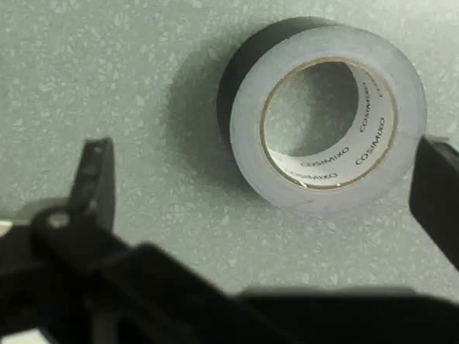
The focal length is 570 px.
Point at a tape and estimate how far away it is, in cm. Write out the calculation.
Pixel: (329, 181)
Edge pixels: (294, 208), (344, 26)
Span in pixels = sqrt((344 - 294)^2 + (208 - 26)^2) = 189 px
True span: about 11.3 cm
Depth = focal length * true span / span in pixels = 570 * 11.3 / 189 = 34.1 cm
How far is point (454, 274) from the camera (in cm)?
42.0
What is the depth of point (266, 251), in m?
0.410
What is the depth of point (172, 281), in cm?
9.0
